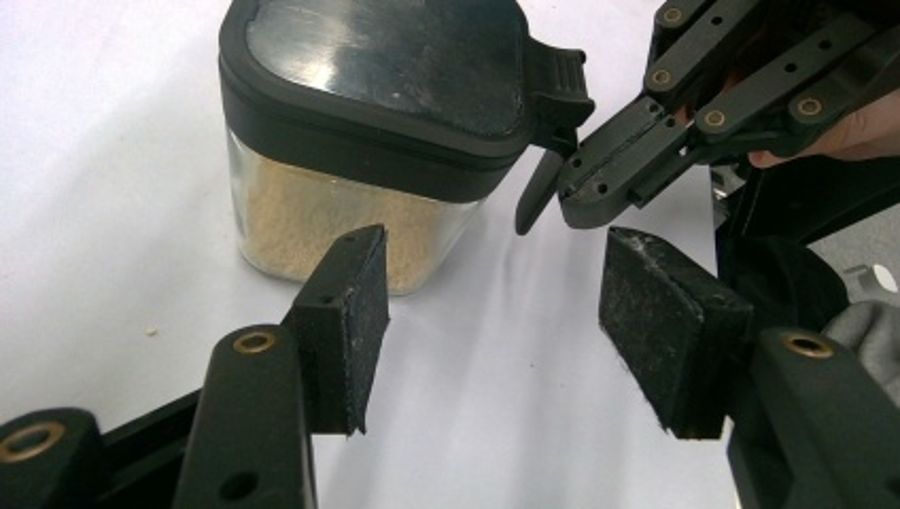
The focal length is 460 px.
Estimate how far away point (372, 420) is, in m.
0.152
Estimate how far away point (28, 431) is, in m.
0.054
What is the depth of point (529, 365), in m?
0.182
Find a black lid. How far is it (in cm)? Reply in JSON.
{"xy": [376, 88], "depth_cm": 10.3}
